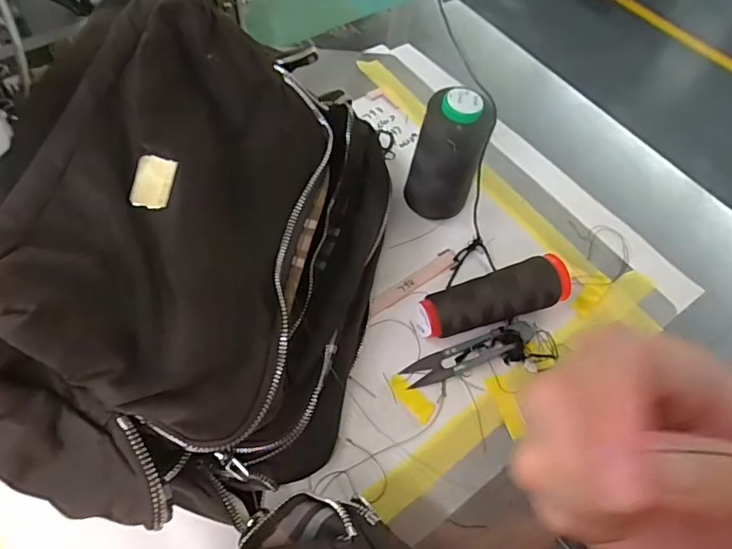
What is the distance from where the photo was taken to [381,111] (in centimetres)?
51.6

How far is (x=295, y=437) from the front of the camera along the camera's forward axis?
0.319 metres

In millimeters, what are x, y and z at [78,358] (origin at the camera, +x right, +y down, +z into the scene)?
(-118, 35, 210)

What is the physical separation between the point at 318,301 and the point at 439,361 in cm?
10.6

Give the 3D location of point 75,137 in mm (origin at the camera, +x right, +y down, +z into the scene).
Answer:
(-144, -68, 253)

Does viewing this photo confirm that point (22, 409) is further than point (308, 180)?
No

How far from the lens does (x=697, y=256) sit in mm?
468

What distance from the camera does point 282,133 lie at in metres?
0.320

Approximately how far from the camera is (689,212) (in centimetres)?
47.6

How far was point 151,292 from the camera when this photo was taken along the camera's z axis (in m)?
0.245

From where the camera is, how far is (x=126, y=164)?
0.851 feet

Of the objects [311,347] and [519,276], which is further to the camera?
[519,276]

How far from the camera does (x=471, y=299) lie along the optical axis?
0.370 m

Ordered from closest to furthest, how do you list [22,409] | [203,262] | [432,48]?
[22,409] → [203,262] → [432,48]

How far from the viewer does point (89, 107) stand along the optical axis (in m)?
0.259

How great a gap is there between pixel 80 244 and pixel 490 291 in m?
0.262

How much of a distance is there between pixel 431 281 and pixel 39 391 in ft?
0.931

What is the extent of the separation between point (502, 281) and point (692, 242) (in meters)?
0.225

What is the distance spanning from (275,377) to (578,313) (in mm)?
263

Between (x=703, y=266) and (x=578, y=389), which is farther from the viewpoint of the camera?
(x=703, y=266)

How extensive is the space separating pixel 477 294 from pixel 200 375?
0.208 meters

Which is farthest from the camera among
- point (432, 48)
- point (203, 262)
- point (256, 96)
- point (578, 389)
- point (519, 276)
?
point (432, 48)

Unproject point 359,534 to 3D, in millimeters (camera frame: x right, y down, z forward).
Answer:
(-3, 124, 243)
